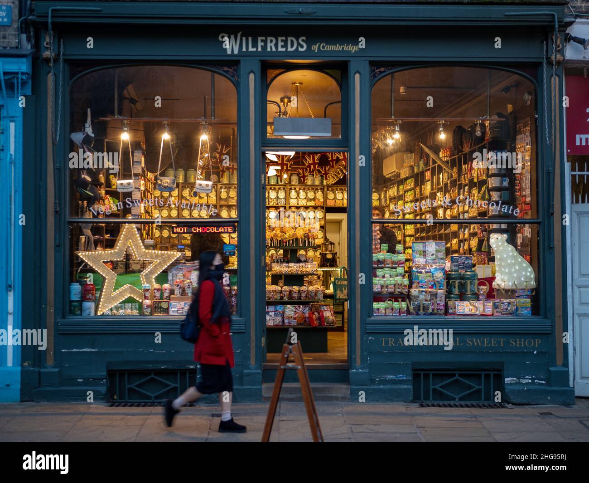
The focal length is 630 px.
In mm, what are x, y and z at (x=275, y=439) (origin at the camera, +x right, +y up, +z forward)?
(-198, -2036, 6484)

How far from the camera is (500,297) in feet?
28.2

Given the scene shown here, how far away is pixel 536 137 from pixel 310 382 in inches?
177

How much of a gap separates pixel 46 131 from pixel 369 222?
4344 millimetres

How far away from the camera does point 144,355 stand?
8.09m

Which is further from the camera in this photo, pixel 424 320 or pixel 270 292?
pixel 270 292

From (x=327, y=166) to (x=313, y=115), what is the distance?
130 inches

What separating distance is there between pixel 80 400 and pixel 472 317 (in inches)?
204

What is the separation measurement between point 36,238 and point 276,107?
3606 millimetres

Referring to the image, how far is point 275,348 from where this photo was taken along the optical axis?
382 inches

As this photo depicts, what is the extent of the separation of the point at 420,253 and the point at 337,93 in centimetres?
248

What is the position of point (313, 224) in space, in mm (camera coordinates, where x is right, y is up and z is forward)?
(324, 289, 10875)

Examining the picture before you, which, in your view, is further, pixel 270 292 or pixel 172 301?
pixel 270 292

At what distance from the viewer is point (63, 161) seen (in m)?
8.19

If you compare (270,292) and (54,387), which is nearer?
(54,387)

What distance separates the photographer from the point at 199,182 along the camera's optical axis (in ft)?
28.1

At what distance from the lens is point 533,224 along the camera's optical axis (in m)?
8.43

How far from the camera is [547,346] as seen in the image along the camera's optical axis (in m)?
8.20

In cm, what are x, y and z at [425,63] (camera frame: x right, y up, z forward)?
(175, 237, 841)

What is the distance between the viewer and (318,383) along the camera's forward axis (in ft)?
27.6

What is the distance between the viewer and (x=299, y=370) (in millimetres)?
5727
